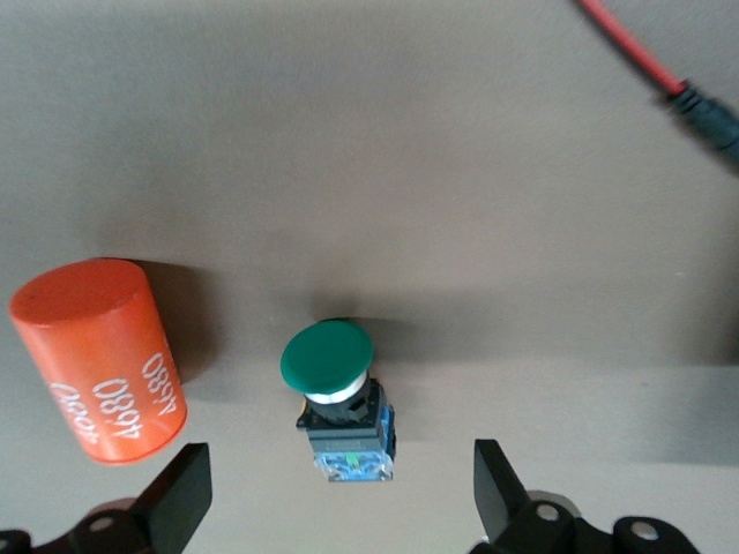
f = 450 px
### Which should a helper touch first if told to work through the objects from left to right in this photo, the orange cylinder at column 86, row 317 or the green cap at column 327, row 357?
The orange cylinder.

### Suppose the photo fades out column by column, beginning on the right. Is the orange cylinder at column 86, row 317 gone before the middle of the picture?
No.

